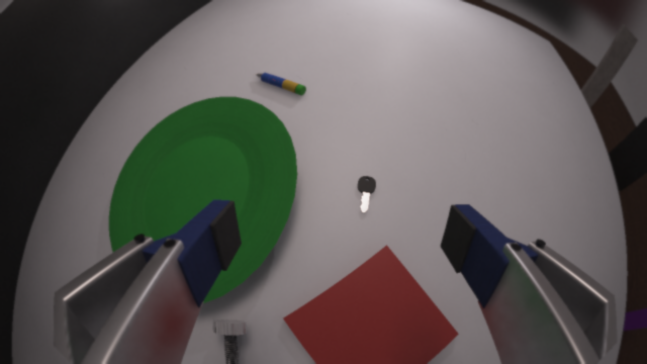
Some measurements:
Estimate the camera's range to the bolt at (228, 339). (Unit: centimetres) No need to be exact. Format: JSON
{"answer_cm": 15}
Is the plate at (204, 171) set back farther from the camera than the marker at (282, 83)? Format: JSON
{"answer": false}
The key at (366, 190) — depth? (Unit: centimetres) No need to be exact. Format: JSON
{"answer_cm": 22}
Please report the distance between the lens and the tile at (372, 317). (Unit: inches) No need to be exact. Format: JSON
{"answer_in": 6}
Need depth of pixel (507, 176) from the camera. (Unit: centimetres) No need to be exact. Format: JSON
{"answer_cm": 22}
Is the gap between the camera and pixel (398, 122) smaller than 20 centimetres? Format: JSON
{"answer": false}
